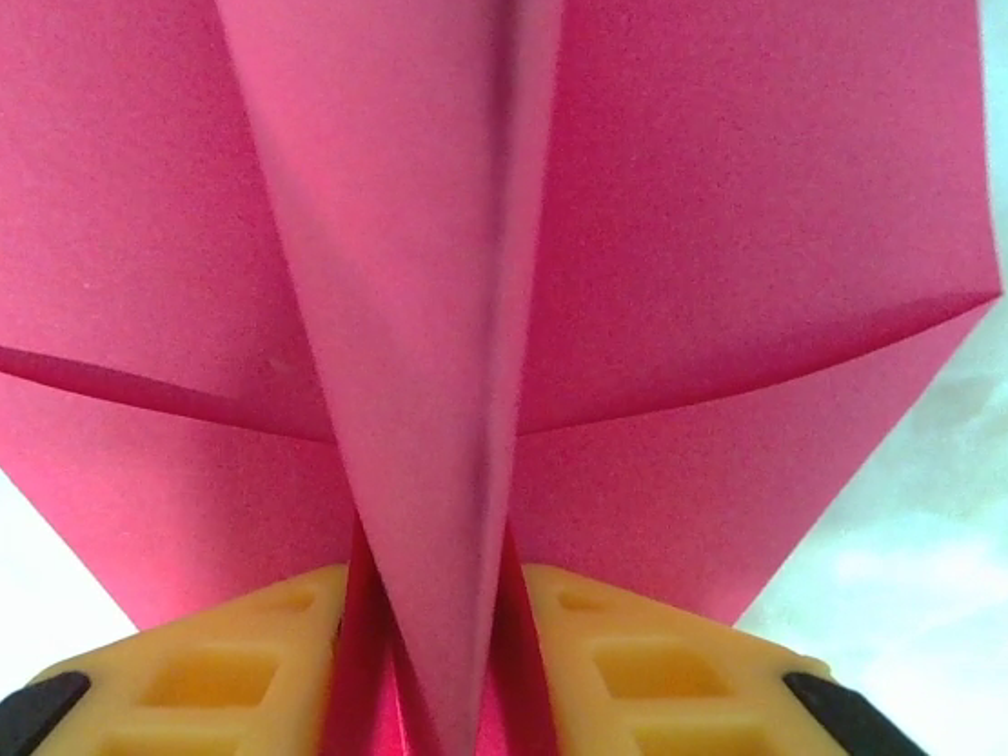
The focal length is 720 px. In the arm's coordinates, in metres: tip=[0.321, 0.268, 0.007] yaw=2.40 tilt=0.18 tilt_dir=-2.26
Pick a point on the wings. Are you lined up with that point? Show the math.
Wings: pixel (88, 193)
Where the gripper would land: (437, 597)
Error right in the image ≈ -0.035 m
Error up in the image ≈ 0.053 m
Image right, in the arm's axes = (cos(yaw), sin(yaw)) = (cos(2.40), sin(2.40)) = (-0.737, 0.675)
Image up, in the arm's axes = (-sin(yaw), cos(yaw)) = (-0.675, -0.737)
Move = error right × image right + error up × image up = -0.035 × (-0.737, 0.675) + 0.053 × (-0.675, -0.737) = (-0.010, -0.063) m
New position = tip + move = (0.321, 0.268) + (-0.010, -0.063) = (0.311, 0.205) m
Length of the move = √((-0.010)² + (-0.063)²) = 0.064 m
Lined up (within 0.02 m)? 0.064 ≥ 0.02, so no
